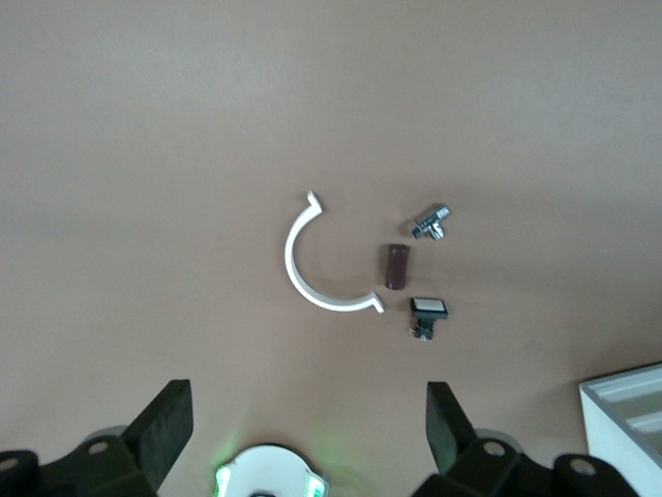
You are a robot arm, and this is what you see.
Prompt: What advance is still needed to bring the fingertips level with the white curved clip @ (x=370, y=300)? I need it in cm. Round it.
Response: 42 cm

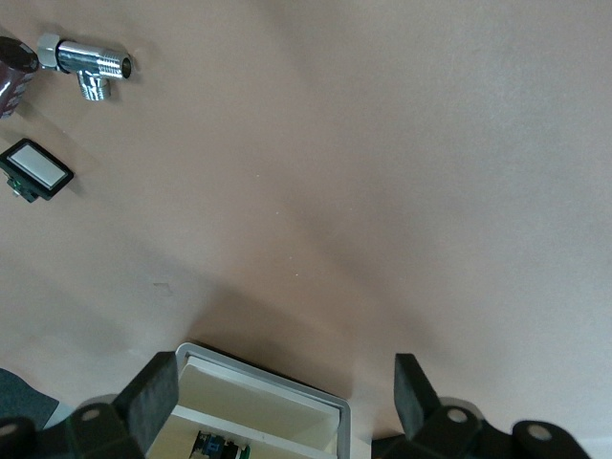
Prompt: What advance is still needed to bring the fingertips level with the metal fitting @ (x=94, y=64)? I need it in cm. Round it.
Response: 11 cm

